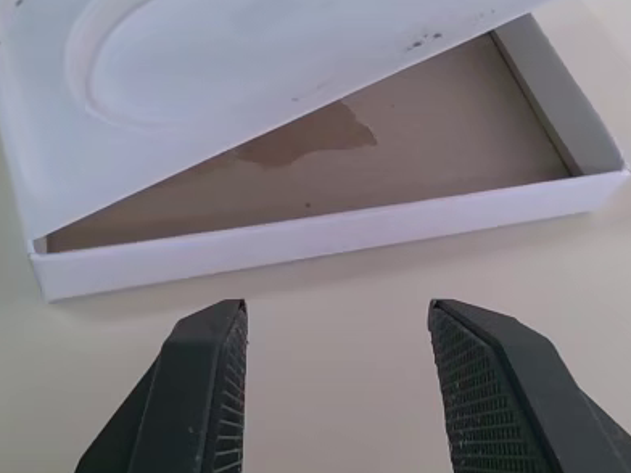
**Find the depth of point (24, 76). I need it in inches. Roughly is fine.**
7 in

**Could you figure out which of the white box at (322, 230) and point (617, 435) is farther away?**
the white box at (322, 230)

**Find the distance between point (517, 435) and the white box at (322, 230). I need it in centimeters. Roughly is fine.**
11 cm

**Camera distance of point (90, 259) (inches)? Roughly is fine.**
6 in

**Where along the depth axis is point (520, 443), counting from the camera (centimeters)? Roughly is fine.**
7 cm

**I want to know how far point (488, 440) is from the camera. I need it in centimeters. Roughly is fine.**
7 cm

